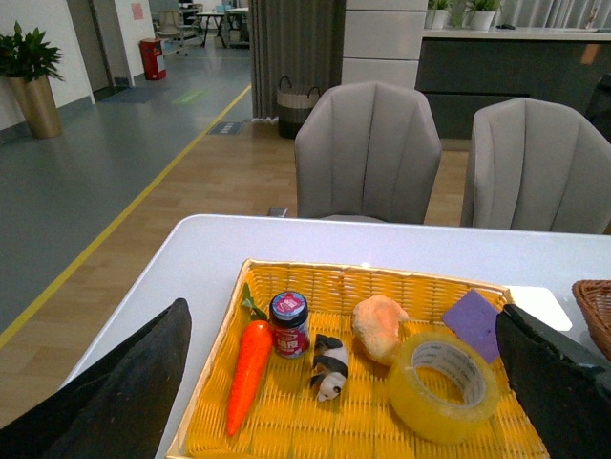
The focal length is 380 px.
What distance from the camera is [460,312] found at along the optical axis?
1.595 ft

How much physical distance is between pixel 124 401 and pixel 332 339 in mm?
427

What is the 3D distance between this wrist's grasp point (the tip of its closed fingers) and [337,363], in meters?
0.38

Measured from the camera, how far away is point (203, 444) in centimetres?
36.9

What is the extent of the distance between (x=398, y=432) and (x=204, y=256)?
1.489 feet

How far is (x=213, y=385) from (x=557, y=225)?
1.06m

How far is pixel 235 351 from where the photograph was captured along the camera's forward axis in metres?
0.47

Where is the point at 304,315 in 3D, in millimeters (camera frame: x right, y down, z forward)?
(-1, 96, 458)

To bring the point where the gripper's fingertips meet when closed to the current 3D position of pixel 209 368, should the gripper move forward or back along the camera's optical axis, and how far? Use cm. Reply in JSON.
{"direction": "forward", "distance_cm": 30.7}

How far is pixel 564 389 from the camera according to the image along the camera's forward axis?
0.250 ft

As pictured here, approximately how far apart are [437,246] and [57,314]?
5.121 feet

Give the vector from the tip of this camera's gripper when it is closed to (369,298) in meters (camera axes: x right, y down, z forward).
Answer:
(0.081, 0.066, 0.424)

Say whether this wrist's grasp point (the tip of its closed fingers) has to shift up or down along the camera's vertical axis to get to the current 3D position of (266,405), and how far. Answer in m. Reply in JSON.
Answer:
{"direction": "down", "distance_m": 0.176}

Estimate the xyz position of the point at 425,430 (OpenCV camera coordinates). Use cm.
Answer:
(12.6, 20.4, 39.5)

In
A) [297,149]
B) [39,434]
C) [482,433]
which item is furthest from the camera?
[297,149]

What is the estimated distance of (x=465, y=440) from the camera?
0.41 meters

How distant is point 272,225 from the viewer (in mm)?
809

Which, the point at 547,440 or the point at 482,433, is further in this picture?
the point at 482,433

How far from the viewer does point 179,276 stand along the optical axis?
2.186 ft

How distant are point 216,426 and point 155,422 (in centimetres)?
35.8

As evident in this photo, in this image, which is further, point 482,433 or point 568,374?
point 482,433

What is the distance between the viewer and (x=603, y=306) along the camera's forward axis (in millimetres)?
551

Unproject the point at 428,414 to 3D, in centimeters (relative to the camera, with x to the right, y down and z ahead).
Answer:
(12.5, 18.1, 38.3)

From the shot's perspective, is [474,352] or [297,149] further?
[297,149]

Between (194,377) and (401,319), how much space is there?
0.28 m

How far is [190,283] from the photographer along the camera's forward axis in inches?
25.53

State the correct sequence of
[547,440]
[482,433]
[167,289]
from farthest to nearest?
[167,289]
[482,433]
[547,440]
